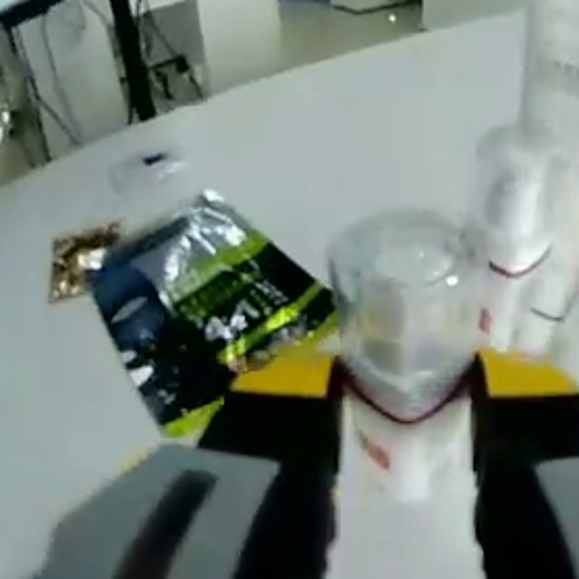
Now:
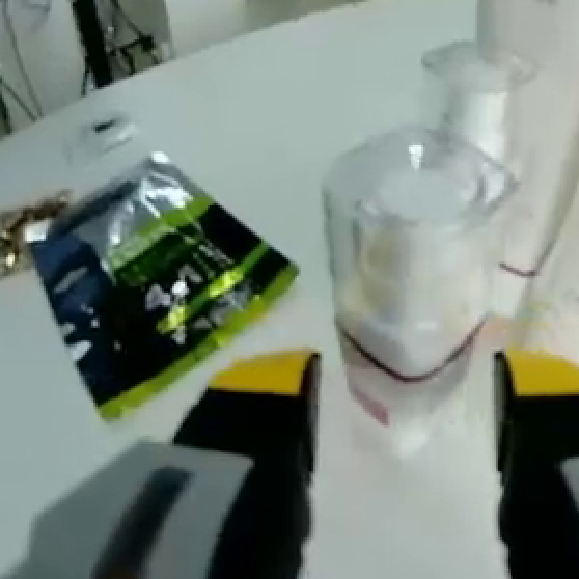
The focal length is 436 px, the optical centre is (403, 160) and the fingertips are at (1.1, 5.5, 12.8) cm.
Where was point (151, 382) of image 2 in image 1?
[210, 406]
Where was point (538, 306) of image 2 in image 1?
[564, 345]
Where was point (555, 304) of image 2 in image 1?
[578, 345]
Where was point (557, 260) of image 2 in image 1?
out of view
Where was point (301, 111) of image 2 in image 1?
[345, 153]
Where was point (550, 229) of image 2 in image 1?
[578, 282]
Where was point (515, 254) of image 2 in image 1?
[546, 301]
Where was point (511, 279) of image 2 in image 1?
[541, 322]
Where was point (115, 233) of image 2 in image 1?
[172, 267]
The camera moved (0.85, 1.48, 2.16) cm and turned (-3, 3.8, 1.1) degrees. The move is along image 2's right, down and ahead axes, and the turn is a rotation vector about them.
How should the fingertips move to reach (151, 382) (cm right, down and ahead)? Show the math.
In image 1: (210, 406)
Lens distortion: too large to triangulate
Depth by eye ≈ 14.2 cm
Right of the camera ≈ -10.5 cm
Down from the camera ≈ 9.3 cm
Offset = (right, down, depth) - fingertips = (-10.5, 9.3, 14.2) - (1.1, 5.5, 12.8) = (-11.6, 3.8, 1.4) cm
Would closing now pinch that exact spot? no
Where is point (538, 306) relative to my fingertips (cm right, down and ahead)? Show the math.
In image 1: (564, 345)
Lens distortion: too large to triangulate
Depth by eye ≈ 15.4 cm
Right of the camera ≈ 5.2 cm
Down from the camera ≈ 5.6 cm
Offset = (right, down, depth) - fingertips = (5.2, 5.6, 15.4) - (1.1, 5.5, 12.8) = (4.1, 0.1, 2.6) cm
Would closing now pinch that exact spot? no
